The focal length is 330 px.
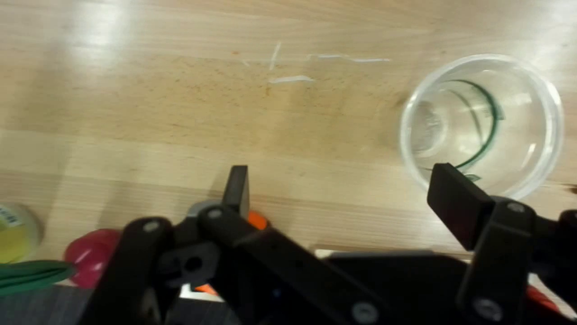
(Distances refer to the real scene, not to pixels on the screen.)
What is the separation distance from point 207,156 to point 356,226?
0.166 metres

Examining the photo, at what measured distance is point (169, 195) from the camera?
1.105 feet

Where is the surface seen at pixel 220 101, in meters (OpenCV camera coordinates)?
(-0.069, -0.055, 0.319)

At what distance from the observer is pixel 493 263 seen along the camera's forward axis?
0.269ft

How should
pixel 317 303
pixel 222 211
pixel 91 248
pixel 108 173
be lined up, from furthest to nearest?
pixel 108 173
pixel 91 248
pixel 222 211
pixel 317 303

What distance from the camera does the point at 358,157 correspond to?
32.3cm

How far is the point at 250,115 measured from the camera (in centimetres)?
32.0

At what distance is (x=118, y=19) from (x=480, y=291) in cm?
35.0

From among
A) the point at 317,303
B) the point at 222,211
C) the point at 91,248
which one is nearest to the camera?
the point at 317,303

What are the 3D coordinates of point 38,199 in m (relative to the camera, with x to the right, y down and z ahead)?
(-0.263, 0.042, 0.342)

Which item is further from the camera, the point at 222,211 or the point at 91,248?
the point at 91,248

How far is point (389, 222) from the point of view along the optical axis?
0.333 m

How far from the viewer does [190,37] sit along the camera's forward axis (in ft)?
1.014

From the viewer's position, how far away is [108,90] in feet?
1.050

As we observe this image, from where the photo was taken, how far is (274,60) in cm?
31.0

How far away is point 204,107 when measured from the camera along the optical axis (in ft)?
1.050

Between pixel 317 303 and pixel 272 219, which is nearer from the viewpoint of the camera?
pixel 317 303

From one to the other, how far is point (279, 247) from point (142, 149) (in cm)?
28.3

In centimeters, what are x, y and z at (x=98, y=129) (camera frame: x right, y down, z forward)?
(-19.1, -2.9, 32.7)

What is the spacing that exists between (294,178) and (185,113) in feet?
0.408

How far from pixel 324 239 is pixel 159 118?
0.206 m

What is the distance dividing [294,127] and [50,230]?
0.280 m
